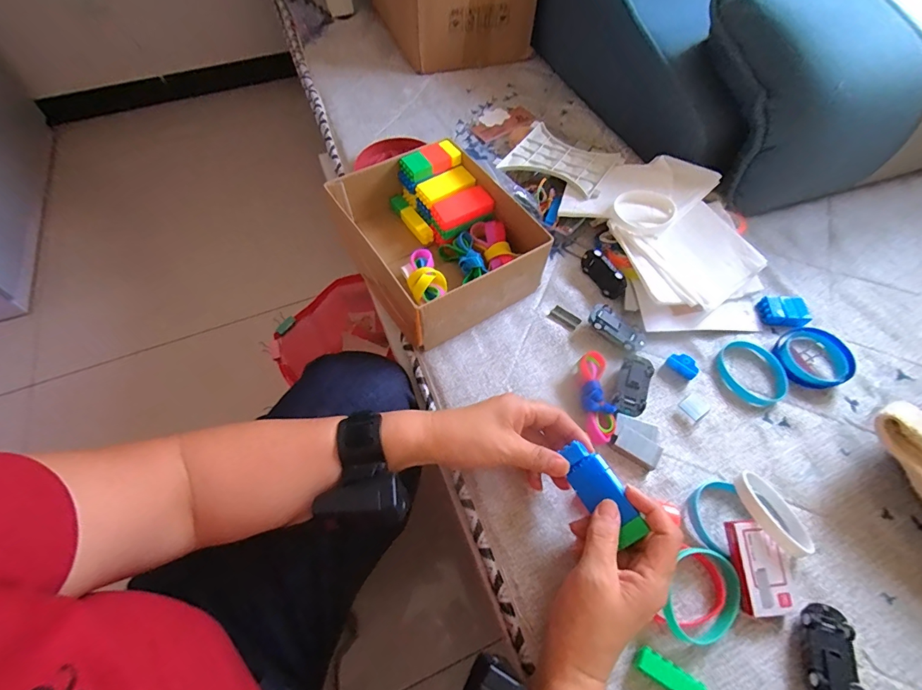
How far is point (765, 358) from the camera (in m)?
0.44
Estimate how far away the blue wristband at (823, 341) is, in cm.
45.7
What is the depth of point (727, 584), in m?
0.33
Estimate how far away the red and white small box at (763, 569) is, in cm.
35.0
